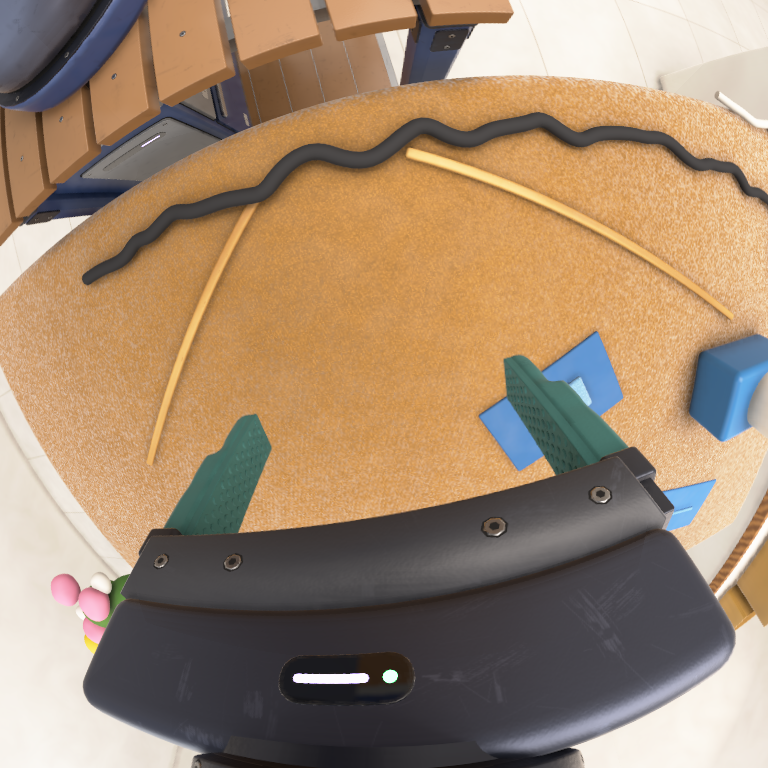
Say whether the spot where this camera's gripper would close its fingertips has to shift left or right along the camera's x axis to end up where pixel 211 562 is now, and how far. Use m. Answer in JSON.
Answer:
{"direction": "left", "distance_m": 0.034}

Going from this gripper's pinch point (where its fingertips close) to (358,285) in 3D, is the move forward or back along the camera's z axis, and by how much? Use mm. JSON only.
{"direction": "forward", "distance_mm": 173}

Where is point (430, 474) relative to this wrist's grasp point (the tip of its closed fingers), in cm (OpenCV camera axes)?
(5.9, 10.3, 27.3)

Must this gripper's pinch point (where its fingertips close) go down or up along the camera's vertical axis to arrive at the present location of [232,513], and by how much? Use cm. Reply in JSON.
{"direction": "down", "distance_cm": 3.6}

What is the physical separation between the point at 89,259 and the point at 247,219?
221mm

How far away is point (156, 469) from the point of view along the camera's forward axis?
16.76 inches

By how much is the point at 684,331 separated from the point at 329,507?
1.757 feet

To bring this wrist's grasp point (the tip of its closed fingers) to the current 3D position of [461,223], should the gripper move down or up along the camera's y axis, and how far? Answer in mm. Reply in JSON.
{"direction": "up", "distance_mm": 159}

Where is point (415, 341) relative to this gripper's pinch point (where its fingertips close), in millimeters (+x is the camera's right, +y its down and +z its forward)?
(33, -52, 198)

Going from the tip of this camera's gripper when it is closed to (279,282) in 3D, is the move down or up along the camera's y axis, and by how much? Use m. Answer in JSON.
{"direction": "up", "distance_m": 0.108}

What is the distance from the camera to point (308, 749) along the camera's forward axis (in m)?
0.02

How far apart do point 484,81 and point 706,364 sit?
1.446 ft

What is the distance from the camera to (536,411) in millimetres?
111

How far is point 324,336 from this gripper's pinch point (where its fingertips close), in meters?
0.21

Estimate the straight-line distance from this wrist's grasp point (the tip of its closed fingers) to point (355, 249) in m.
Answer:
0.21

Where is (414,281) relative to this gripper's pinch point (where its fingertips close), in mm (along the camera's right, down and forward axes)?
(30, -107, 172)

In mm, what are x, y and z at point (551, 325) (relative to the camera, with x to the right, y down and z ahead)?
(178, -62, 343)

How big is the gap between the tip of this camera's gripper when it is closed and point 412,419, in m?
0.24

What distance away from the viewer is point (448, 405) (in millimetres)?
383

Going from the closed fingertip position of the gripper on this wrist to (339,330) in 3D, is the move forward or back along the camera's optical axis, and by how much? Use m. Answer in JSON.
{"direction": "forward", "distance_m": 0.192}
